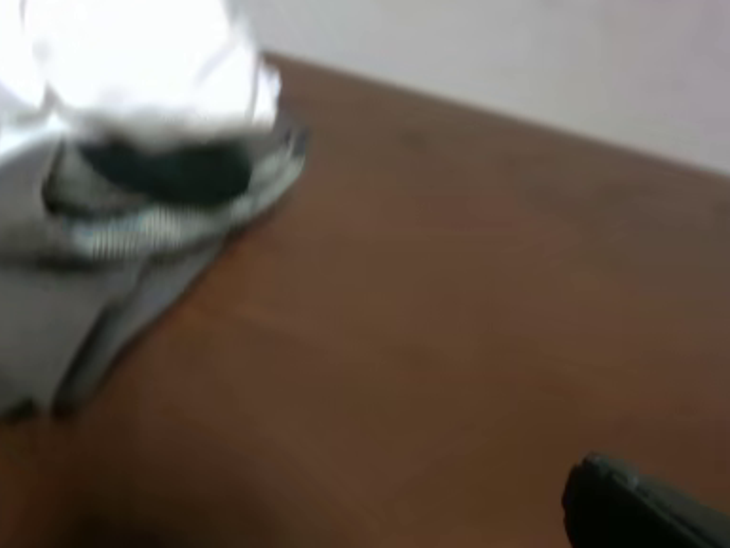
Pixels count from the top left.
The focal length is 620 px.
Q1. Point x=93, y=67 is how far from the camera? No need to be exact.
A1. 205mm

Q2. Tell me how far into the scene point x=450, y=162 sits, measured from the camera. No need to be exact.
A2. 529mm

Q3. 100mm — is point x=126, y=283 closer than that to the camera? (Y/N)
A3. N

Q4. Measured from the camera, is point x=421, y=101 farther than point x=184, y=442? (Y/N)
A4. Y

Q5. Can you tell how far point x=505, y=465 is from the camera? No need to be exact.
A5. 306mm

